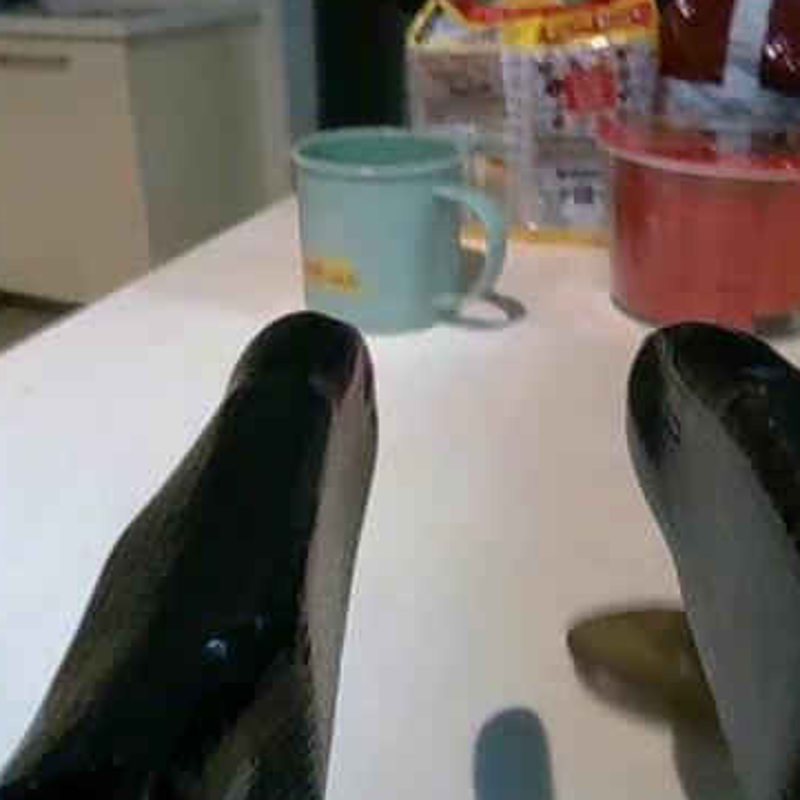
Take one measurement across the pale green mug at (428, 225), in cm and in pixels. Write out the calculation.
Real size ≈ 9.6 cm
Endpoints: (299, 237), (504, 219)
Size in the image = sqrt((504 - 299)^2 + (237 - 219)^2) = 206 px
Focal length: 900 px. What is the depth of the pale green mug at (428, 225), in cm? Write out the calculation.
Depth = focal length * real size / size in the image = 900 * 9.6 / 206 = 41.9 cm
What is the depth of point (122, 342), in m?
0.41
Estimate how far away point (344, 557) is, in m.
0.08
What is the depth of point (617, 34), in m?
0.49
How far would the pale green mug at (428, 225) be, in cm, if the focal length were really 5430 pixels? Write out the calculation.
Depth = focal length * real size / size in the image = 5430 * 9.6 / 206 = 253.0 cm
